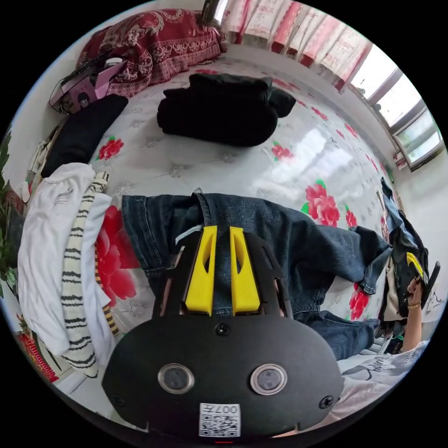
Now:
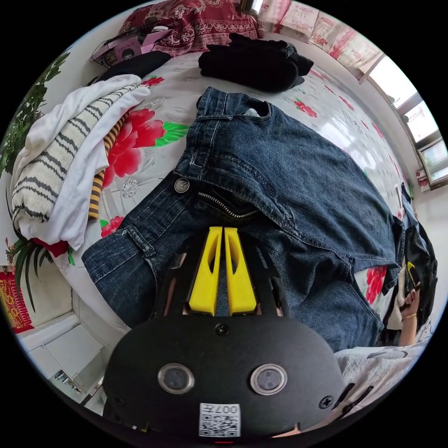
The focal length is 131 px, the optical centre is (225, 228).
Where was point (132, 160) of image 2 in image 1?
[126, 283]
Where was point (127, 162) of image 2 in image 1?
[122, 285]
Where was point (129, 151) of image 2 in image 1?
[119, 272]
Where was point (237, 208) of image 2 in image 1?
hidden
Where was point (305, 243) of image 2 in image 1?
hidden
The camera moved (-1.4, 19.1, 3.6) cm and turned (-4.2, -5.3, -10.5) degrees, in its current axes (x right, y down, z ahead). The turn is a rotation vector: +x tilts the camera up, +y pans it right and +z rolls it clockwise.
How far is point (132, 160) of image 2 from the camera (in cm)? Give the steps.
Match in image 1: (126, 283)
Lens distortion: too large to triangulate
Estimated depth ≈ 19.7 cm
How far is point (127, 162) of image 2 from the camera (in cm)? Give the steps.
Match in image 1: (122, 285)
Lens distortion: too large to triangulate
Estimated depth ≈ 19.5 cm
